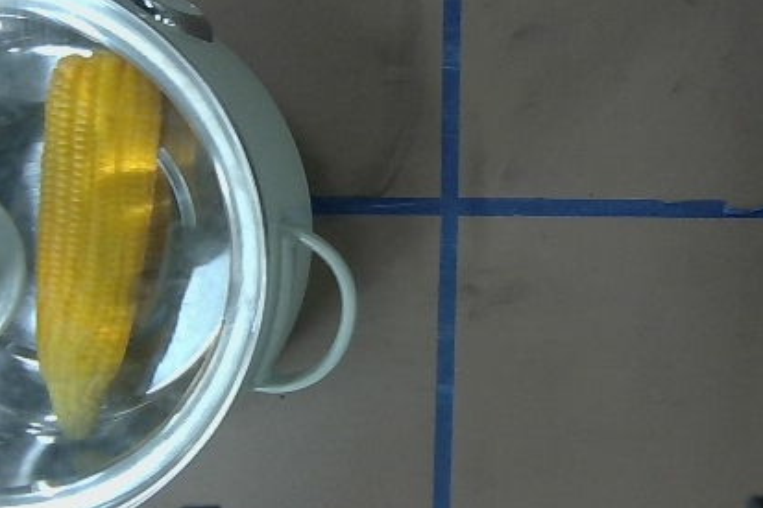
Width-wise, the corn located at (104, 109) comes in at four centimetres.
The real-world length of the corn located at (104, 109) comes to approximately seventeen centimetres.
